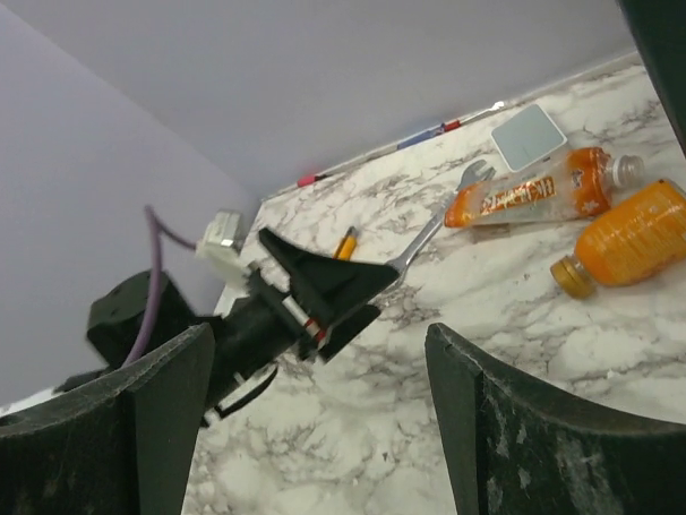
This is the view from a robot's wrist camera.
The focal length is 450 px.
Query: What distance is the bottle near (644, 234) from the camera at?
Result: 35.6 cm.
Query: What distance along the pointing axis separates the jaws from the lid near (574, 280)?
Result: 17.1 cm.
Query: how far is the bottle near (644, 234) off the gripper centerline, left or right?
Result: Right 25.8 cm.
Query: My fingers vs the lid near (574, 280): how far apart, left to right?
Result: Right 22.3 cm.
